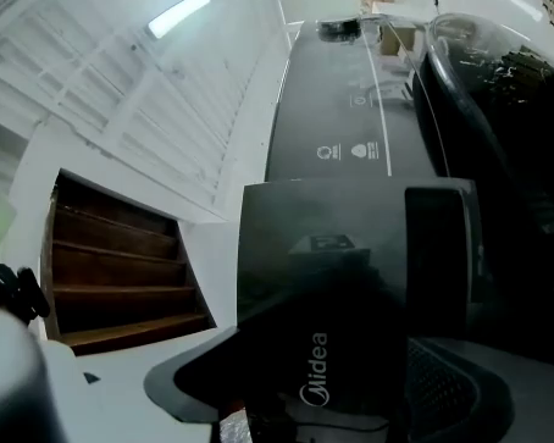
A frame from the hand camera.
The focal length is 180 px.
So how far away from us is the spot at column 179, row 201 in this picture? The spot at column 179, row 201 is at a depth of 1.89 m.
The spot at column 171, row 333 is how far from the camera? The spot at column 171, row 333 lies at roughly 1.17 m from the camera.
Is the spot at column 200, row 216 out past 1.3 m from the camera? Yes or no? Yes
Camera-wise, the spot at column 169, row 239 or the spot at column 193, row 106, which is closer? Checking the spot at column 169, row 239 against the spot at column 193, row 106, the one with less depth is the spot at column 169, row 239.
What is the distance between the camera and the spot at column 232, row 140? The depth at the spot at column 232, row 140 is 3.11 m.
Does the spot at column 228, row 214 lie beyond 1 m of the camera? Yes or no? Yes
